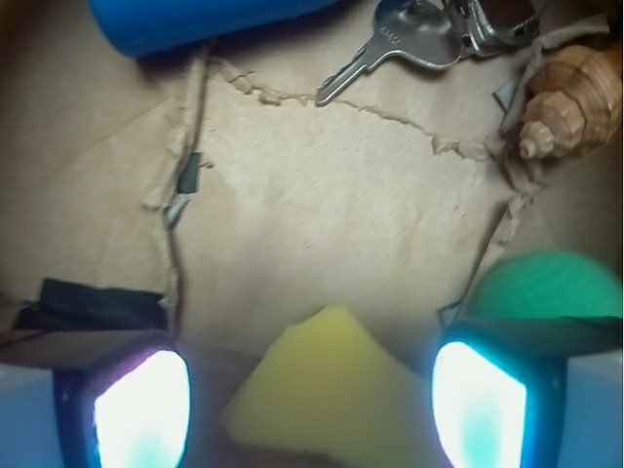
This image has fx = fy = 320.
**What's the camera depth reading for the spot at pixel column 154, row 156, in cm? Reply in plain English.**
Close to 10 cm.

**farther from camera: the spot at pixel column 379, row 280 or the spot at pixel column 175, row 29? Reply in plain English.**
The more distant is the spot at pixel column 379, row 280.

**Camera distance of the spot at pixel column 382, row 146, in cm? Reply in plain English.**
Roughly 11 cm from the viewpoint.

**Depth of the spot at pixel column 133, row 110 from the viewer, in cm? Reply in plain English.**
Close to 10 cm.

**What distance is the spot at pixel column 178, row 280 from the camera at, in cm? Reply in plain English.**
Approximately 11 cm.

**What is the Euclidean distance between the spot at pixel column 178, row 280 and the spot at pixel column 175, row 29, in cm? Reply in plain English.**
roughly 8 cm

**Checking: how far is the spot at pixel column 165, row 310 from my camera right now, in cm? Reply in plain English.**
The depth is 10 cm.

